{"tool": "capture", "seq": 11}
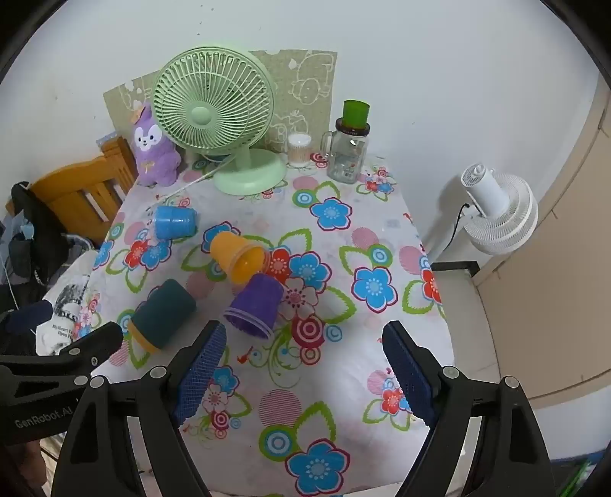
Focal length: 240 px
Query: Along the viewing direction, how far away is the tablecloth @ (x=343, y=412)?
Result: ~27.1 cm
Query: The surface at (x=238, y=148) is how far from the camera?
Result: ~38.1 cm
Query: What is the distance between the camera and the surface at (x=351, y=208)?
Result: ~47.5 cm
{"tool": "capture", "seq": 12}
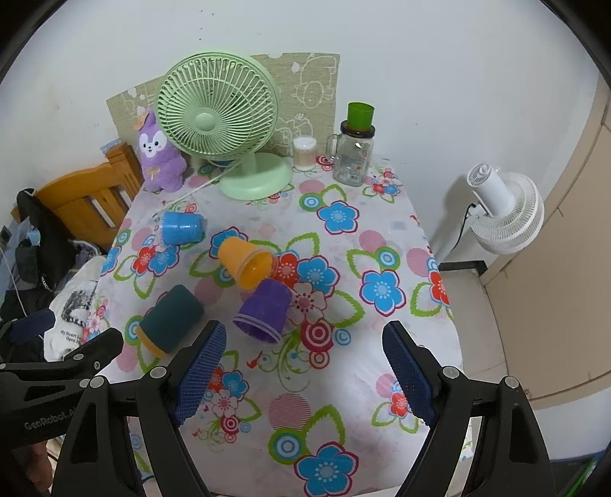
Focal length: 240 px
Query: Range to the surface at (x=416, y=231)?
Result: ~44.6 cm
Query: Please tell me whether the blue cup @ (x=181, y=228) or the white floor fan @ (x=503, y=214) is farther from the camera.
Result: the white floor fan
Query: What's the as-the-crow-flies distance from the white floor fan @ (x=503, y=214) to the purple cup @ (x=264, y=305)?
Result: ~70.6 cm
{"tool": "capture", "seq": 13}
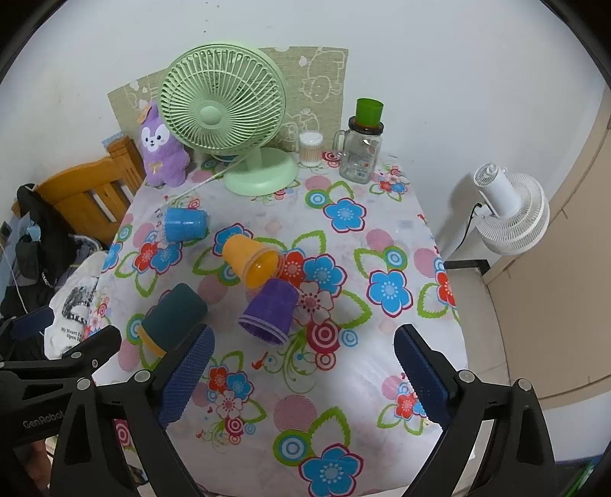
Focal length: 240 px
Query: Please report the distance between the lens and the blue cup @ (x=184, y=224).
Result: ~38.1 cm
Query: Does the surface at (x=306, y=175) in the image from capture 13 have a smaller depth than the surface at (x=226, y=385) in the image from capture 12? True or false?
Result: false
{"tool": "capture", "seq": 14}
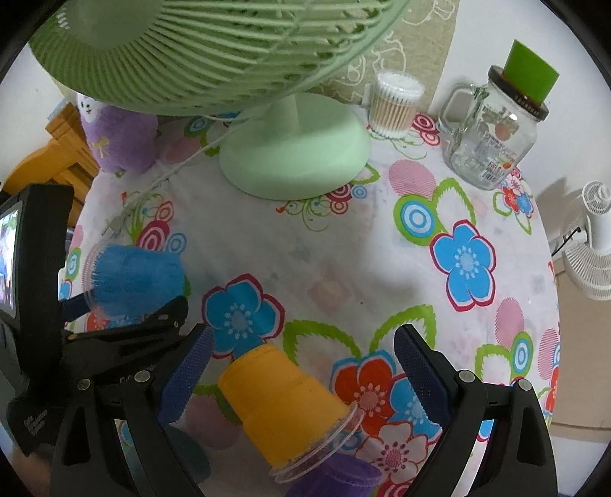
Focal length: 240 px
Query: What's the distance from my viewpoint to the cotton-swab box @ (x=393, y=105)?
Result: ~20.2 cm
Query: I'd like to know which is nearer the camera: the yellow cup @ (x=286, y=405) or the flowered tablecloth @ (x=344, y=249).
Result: the yellow cup
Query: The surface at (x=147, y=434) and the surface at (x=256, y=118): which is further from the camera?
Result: the surface at (x=256, y=118)
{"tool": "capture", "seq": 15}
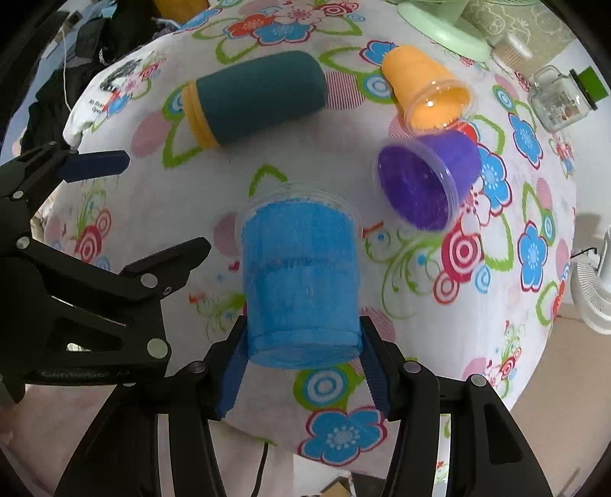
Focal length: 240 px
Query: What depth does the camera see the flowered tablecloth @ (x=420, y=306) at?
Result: ~18.2 cm
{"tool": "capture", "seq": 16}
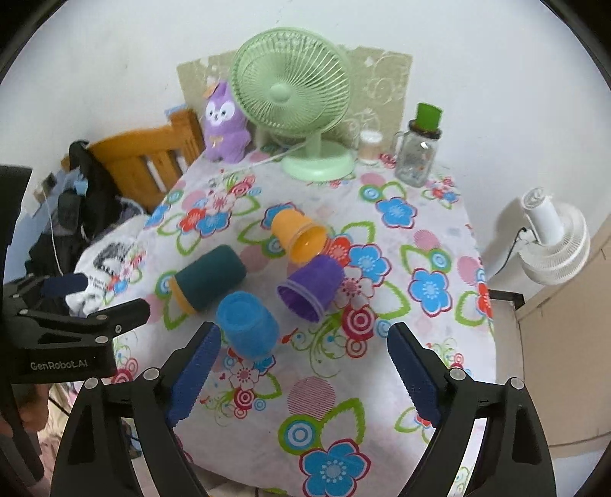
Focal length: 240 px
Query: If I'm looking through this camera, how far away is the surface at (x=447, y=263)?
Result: ~35.9 cm
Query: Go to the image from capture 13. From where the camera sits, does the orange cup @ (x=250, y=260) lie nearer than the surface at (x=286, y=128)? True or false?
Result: true
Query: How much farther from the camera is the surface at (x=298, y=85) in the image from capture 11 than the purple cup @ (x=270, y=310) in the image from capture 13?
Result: 14.8 cm
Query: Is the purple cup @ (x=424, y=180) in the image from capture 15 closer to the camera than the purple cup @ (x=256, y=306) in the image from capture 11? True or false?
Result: true
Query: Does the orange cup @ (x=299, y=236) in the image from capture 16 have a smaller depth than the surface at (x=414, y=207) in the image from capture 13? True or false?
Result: true
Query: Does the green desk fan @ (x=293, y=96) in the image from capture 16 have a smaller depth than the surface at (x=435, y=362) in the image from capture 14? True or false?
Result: false
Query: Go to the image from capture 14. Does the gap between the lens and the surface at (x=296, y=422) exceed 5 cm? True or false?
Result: true
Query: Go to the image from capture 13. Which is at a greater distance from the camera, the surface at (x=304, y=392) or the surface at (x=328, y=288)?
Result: the surface at (x=328, y=288)
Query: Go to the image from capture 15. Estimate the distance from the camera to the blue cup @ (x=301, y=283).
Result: ~9.6 cm
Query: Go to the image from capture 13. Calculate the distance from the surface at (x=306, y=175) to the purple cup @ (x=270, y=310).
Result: ~35.3 cm
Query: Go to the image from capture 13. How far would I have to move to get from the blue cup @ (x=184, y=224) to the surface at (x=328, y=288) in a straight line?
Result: ~27.5 cm
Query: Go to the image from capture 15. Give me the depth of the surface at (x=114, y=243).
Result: ~18.4 cm
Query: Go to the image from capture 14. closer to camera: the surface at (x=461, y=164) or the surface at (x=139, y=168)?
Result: the surface at (x=461, y=164)
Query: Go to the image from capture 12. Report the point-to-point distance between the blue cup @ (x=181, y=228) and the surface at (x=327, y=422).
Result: ~40.1 cm
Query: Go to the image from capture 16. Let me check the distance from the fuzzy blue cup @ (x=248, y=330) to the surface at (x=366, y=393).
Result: ~16.9 cm
